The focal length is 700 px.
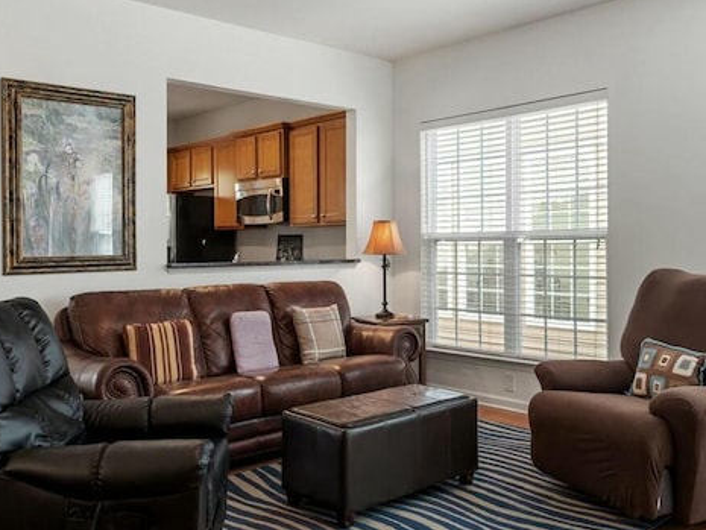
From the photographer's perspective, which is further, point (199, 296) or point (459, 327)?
point (459, 327)

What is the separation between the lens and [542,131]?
15.9ft

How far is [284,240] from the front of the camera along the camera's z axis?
6.66 metres

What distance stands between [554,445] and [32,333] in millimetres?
2304

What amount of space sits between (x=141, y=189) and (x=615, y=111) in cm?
302

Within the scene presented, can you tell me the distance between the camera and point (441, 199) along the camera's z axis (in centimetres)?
551

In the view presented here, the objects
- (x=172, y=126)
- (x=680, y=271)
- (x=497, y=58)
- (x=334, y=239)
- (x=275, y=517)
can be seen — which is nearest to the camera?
(x=275, y=517)

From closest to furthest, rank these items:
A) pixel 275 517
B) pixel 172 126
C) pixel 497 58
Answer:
pixel 275 517 → pixel 497 58 → pixel 172 126

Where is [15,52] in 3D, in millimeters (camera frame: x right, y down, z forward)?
(-1854, -1168, 3844)

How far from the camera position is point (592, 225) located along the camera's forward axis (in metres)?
4.58

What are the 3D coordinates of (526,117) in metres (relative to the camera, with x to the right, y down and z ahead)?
(1.21, -1.03, 4.94)

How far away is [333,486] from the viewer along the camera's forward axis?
2901 mm

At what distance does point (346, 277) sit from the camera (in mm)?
5550

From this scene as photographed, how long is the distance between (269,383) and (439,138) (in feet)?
8.59

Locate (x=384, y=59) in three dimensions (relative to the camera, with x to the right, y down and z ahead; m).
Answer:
(0.26, -1.67, 5.77)

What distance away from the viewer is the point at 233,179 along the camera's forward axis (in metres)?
6.91

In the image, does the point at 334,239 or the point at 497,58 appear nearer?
the point at 497,58

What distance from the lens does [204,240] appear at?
23.4 feet

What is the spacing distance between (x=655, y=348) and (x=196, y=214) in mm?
4866

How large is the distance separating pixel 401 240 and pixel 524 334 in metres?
1.30

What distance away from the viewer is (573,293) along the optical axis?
469cm

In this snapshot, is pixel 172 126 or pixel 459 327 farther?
pixel 172 126

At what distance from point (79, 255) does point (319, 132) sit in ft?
8.20
